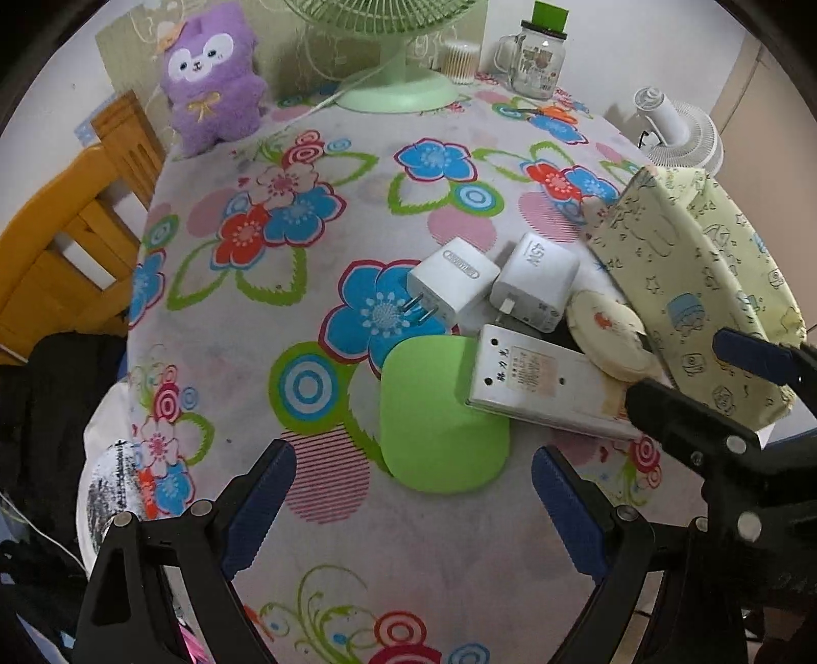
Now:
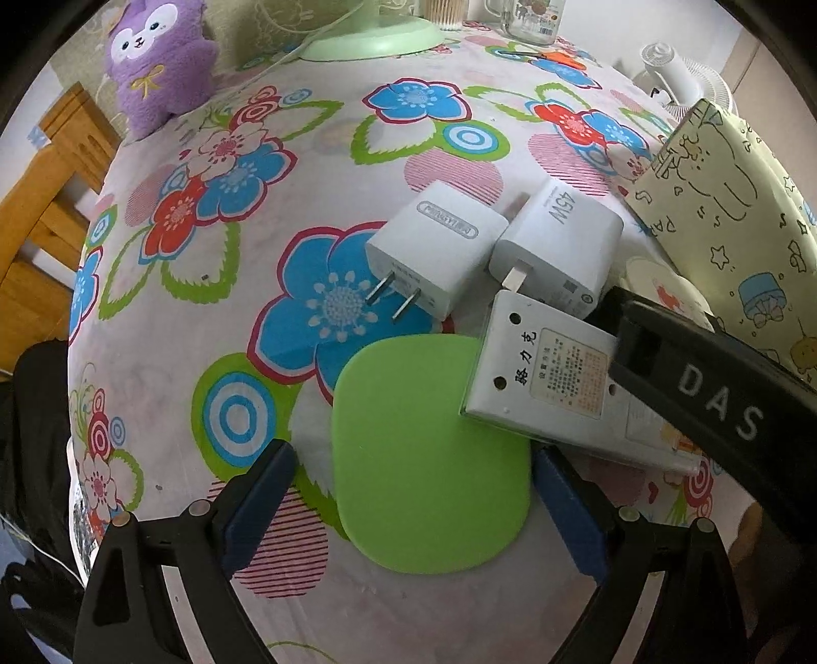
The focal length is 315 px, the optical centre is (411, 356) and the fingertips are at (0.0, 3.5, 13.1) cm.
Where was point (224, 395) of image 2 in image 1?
[298, 370]
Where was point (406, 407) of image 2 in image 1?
[428, 380]
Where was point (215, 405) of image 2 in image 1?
[290, 377]
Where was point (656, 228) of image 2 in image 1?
[609, 265]
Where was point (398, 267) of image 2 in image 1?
[426, 290]
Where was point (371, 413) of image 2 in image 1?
[406, 383]
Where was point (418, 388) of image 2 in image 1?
[436, 368]
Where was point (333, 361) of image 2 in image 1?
[380, 350]
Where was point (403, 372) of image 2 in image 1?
[426, 357]
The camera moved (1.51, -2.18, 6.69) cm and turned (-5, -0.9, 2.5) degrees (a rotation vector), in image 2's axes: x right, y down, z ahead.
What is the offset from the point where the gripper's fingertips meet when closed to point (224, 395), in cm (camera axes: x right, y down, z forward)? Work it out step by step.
In image 1: (298, 370)
Lens distortion: too large to triangulate
Depth ≈ 12.0 cm
Right of the camera ≈ -8.2 cm
Down from the camera ≈ 1.7 cm
From the fingertips = (right, down, depth) - fingertips = (-8.2, 1.7, 12.0) - (0.0, 3.5, 13.1) = (-8.2, -1.8, -1.1) cm
Is that point where the fingertips would close? no
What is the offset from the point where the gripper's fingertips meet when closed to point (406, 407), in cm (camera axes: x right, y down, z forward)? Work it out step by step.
In image 1: (428, 380)
Lens distortion: small
Corrected for the turn = (428, 380) rotated by (5, 0.9, -2.5) degrees = (433, 352)
Shift in y = 352 - 407 = -55 px
Pixels from centre = 352 - 356 = -4 px
Depth = (focal length · move down - pixels from centre · move ahead) / shift = (315 · (-2.18) - (-4) · 6.69) / (-55) = (-686.7 - (-26.76)) / (-55) = -659.94 / (-55) = 12.0 cm
Right of the camera = (x - centre x) · depth / focal length = (406 - 411) · 12.0 / 315 = -0.2 cm
Down from the camera = (y - centre y) · depth / focal length = (407 - 356) · 12.0 / 315 = 1.9 cm
From the fingertips = (right, down, depth) - fingertips = (-0.2, 1.9, 12.0) - (0.0, 3.5, 13.1) = (-0.2, -1.6, -1.1) cm
Is that point where the fingertips would close? maybe
